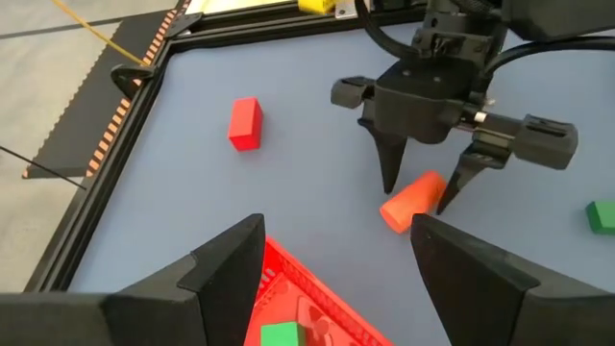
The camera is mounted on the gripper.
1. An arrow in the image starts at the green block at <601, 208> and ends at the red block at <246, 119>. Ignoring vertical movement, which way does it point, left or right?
Left
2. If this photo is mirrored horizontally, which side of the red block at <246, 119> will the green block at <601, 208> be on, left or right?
Left
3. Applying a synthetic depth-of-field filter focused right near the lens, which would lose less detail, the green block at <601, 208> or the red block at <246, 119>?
The green block
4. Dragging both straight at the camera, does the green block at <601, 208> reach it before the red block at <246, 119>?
Yes
